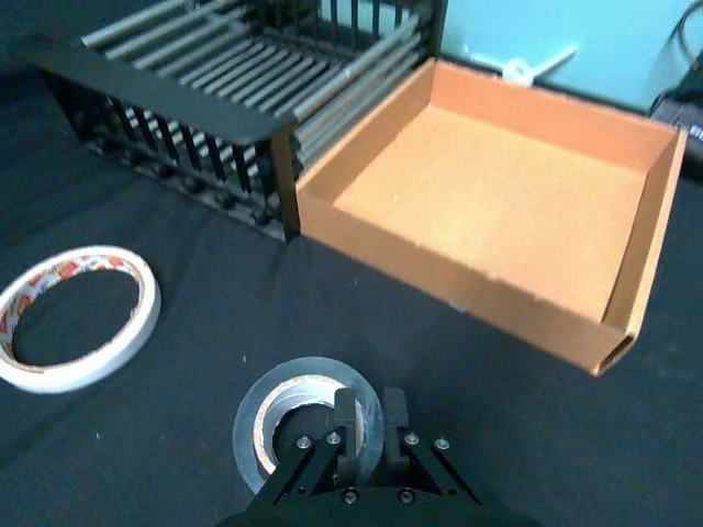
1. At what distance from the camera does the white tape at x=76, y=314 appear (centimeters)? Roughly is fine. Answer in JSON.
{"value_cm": 25}
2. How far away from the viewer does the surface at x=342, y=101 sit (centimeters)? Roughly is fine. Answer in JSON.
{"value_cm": 28}
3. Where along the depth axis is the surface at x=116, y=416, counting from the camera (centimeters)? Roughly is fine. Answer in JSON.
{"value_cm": 22}
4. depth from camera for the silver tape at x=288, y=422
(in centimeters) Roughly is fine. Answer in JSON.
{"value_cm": 21}
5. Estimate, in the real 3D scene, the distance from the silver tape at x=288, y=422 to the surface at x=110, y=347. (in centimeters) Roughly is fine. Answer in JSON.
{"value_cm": 10}
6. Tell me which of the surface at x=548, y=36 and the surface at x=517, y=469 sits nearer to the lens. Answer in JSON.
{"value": "surface at x=517, y=469"}
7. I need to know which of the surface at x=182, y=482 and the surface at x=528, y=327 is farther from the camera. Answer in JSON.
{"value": "surface at x=528, y=327"}
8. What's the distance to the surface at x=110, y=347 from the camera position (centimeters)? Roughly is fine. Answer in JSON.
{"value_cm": 23}
